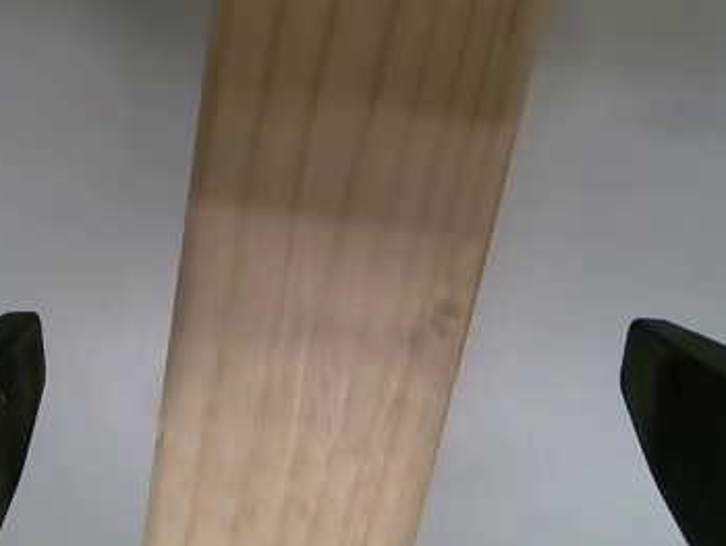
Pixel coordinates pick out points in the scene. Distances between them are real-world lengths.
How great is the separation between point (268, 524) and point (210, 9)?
0.093 m

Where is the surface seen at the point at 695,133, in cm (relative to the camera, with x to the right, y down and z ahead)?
(6.2, -2.6, 15.8)

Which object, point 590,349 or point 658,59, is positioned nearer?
point 658,59

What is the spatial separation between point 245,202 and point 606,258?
0.094 m

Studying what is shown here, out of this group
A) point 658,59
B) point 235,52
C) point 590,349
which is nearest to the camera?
point 235,52

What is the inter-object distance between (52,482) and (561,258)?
124mm

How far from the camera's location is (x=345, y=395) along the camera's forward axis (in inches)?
4.18

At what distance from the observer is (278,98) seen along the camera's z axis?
9.2cm

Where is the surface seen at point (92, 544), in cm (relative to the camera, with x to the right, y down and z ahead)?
(-6.4, 6.4, 19.0)

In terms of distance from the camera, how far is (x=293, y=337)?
10.3cm

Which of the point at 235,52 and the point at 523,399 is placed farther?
the point at 523,399

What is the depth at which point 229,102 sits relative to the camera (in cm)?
9.2

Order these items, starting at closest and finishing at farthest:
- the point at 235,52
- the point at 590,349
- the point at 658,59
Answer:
the point at 235,52, the point at 658,59, the point at 590,349

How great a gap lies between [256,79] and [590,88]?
0.085 meters

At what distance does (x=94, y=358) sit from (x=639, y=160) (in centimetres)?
11.9

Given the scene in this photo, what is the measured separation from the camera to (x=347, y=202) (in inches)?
3.82

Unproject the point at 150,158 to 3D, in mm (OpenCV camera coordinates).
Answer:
(-43, -23, 158)

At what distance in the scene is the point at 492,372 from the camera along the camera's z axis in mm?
175

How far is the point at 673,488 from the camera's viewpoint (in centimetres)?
10.3

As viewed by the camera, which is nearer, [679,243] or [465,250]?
[465,250]

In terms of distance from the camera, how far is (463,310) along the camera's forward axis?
0.103 meters

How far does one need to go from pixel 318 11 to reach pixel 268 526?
0.069 metres

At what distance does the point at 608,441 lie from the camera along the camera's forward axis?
18.1 centimetres
